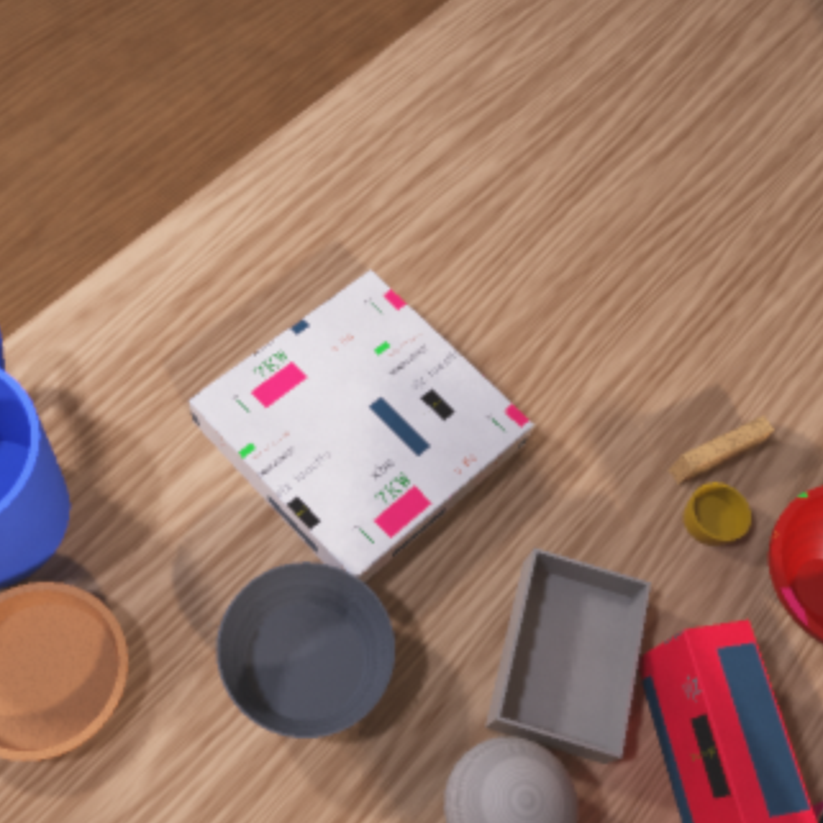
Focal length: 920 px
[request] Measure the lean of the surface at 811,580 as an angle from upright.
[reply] 88°
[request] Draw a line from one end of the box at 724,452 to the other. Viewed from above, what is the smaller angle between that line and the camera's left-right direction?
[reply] 29°
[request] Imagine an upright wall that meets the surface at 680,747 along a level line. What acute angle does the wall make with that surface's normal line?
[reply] 90°
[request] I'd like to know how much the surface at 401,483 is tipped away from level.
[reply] 0°
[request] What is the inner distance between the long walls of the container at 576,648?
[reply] 5.2 centimeters
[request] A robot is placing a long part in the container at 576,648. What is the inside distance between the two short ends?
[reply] 7.7 centimeters
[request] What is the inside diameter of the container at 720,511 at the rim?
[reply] 2.7 centimeters
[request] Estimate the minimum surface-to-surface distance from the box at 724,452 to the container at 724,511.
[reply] 0.8 centimeters
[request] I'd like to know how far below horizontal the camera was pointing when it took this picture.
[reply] 61°
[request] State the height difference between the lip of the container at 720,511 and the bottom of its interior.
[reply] 1.0 centimeters
